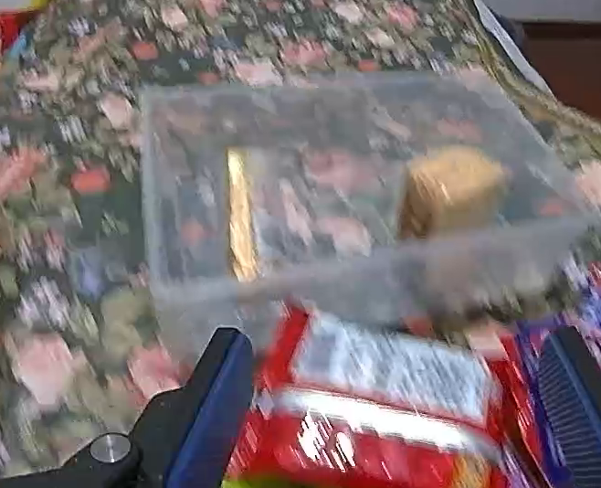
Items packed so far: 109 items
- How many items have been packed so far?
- 109 items
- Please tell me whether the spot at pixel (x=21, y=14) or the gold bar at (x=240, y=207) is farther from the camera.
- The spot at pixel (x=21, y=14).
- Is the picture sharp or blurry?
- It is rather blurry, as if the camera was moving.
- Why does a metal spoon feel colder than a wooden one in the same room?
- Metal conducts heat away from your hand faster than wood does.
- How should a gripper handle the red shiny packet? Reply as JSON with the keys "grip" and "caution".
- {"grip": "close gently on opposite sides of the packet", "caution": "avoid squeezing hard, since the wrapper may tear or the contents may be crushed"}
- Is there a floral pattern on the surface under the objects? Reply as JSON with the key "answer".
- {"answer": "yes"}
